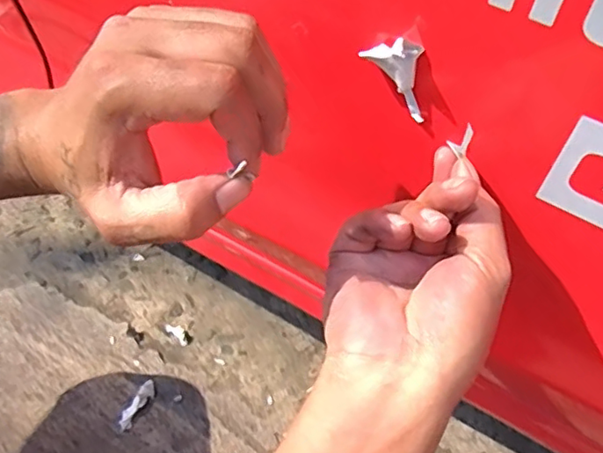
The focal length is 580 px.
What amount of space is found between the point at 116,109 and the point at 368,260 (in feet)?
0.448

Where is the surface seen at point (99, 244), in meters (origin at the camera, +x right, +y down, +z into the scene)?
(-0.289, 0.026, 0.833)

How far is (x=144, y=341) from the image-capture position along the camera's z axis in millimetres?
734

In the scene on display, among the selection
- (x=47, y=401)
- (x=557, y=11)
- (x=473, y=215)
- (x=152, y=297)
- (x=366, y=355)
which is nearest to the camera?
(x=557, y=11)

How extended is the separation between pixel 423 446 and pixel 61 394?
0.573 meters

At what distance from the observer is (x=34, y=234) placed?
2.720 feet

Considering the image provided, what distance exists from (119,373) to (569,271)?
56.0cm

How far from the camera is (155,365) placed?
2.342 feet

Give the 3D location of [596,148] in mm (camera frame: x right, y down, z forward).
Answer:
(123, -33, 242)

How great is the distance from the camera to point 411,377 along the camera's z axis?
23.3cm

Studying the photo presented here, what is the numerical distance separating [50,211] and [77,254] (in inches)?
3.12

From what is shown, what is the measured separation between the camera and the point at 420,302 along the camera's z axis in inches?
9.76

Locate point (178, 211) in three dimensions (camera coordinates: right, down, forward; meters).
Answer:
(-0.045, -0.006, 0.214)

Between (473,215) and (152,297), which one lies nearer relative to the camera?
(473,215)

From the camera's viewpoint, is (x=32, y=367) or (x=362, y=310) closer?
(x=362, y=310)

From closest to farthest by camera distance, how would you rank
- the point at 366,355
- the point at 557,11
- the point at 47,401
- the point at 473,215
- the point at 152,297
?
the point at 557,11, the point at 366,355, the point at 473,215, the point at 47,401, the point at 152,297

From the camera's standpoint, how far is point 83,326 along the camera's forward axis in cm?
73.4

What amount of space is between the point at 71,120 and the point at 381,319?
14.5 centimetres

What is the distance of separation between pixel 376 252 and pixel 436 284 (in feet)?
0.142

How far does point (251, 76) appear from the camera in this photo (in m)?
0.212

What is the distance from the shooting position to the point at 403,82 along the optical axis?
0.266 m

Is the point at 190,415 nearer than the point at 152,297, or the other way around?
the point at 190,415

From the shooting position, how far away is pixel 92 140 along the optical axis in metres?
0.211
